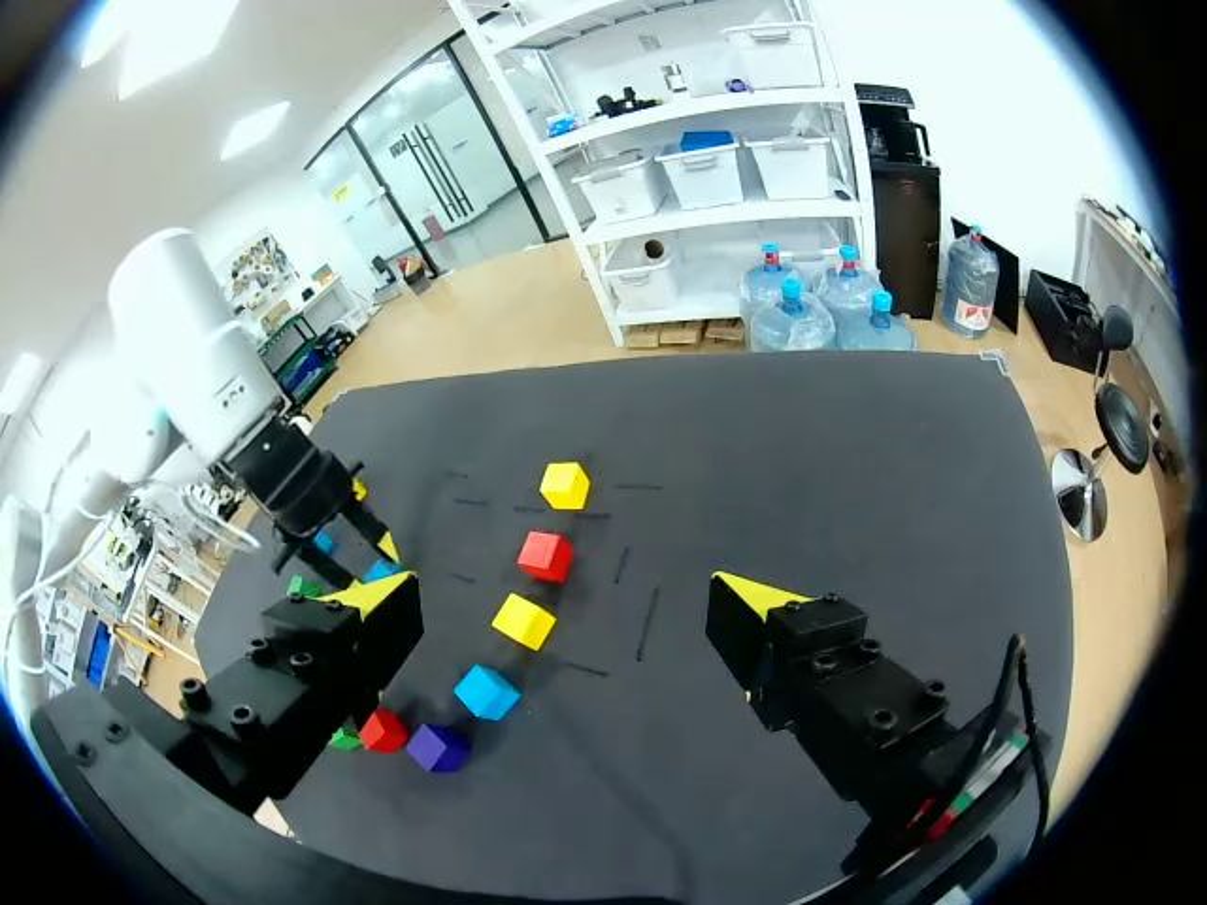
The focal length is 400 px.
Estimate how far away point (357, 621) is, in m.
0.07
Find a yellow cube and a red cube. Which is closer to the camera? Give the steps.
Yellow cube: pixel (521, 621), depth ≈ 26.6 cm
Red cube: pixel (547, 555), depth ≈ 29.7 cm
Comparison: 26.6 < 29.7
Closer: yellow cube
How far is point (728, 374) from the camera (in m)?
0.40
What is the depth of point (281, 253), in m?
3.42
